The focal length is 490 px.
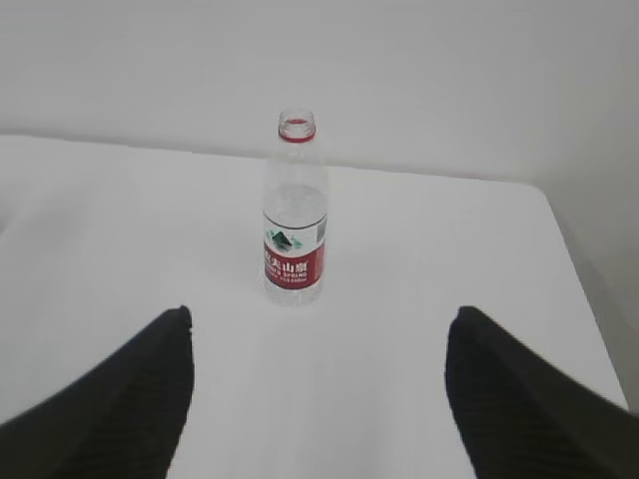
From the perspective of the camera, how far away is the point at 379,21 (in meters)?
0.580

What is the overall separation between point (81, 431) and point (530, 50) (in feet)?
2.083

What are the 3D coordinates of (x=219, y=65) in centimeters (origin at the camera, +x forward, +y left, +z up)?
(64.2, 13.4, 20.4)

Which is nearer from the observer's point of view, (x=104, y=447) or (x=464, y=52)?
(x=104, y=447)

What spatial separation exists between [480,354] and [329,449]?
0.358m

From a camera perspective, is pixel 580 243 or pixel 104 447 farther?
pixel 580 243

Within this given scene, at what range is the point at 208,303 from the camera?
0.521 m

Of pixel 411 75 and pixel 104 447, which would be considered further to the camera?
pixel 411 75

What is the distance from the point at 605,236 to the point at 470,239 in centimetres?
31.3

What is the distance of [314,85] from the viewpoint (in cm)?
64.9

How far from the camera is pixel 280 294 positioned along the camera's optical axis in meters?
0.509

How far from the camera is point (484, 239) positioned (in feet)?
2.042

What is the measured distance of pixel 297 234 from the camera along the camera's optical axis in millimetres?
445

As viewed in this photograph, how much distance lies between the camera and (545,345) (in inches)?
19.91

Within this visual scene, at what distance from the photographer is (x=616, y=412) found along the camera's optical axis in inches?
2.88

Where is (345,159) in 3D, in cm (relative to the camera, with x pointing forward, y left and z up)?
(72.9, -3.6, 9.3)

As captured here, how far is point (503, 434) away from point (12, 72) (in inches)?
30.98

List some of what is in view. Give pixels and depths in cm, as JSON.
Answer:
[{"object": "bottle", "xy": [295, 212], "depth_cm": 43.8}]
